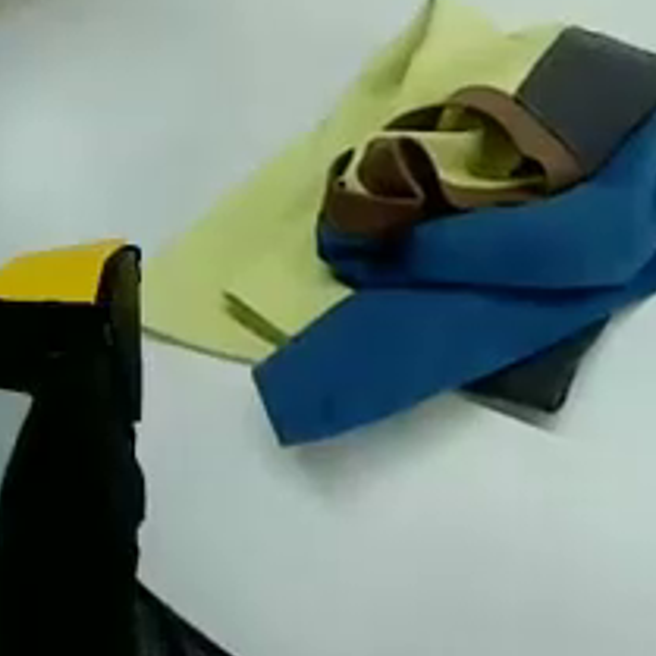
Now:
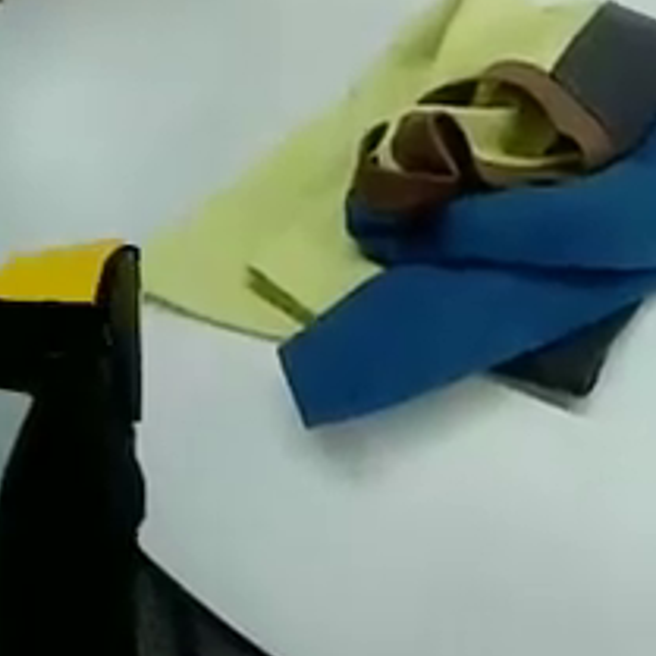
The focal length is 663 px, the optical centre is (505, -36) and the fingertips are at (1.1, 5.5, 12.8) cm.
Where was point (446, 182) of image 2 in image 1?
[412, 205]
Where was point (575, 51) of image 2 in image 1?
[538, 75]
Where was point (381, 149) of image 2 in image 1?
[348, 173]
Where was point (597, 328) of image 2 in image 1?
[566, 344]
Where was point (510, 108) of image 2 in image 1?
[474, 132]
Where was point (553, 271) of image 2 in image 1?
[521, 290]
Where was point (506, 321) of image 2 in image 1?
[477, 340]
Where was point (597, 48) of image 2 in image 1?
[559, 72]
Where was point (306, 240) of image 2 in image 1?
[279, 264]
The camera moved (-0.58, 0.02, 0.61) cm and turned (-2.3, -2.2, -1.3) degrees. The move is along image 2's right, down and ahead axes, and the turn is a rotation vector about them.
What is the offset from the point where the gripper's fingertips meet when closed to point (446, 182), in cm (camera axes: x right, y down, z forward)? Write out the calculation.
In image 1: (412, 205)
Lens distortion: too large to triangulate
Depth ≈ 23.2 cm
Right of the camera ≈ -2.1 cm
Down from the camera ≈ 8.0 cm
From the fingertips = (right, down, depth) - fingertips = (-2.1, 8.0, 23.2) - (1.1, 5.5, 12.8) = (-3.2, 2.5, 10.4) cm
Between the fingers? no
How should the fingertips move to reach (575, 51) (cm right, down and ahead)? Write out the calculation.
In image 1: (538, 75)
Lens distortion: too large to triangulate
Depth ≈ 31.1 cm
Right of the camera ≈ 3.4 cm
Down from the camera ≈ 4.2 cm
From the fingertips = (right, down, depth) - fingertips = (3.4, 4.2, 31.1) - (1.1, 5.5, 12.8) = (2.3, -1.3, 18.3) cm
Between the fingers? no
